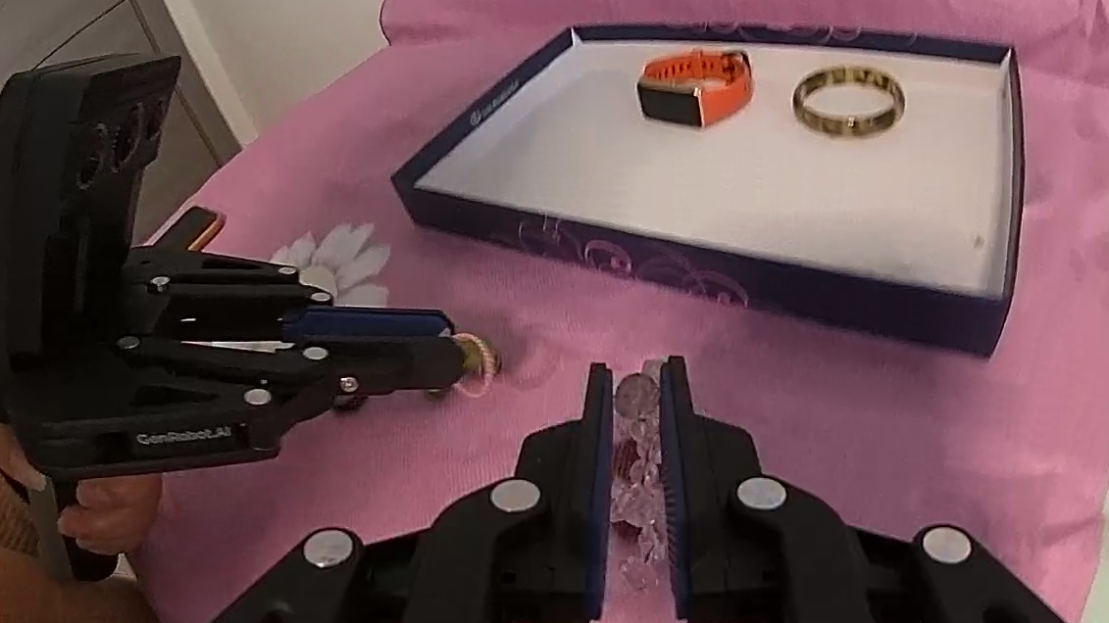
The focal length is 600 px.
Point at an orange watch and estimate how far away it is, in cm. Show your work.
Pixel: (696, 89)
Edge pixels: (637, 88), (751, 88)
Span in pixels = 751 - 637 = 114 px
True span ~ 6.3 cm
Depth = focal length * true span / span in pixels = 600 * 6.3 / 114 = 33.2 cm
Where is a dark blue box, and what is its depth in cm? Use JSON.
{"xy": [707, 269], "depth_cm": 22.4}
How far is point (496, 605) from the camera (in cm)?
5.9
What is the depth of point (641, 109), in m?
0.34
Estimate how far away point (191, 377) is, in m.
0.13
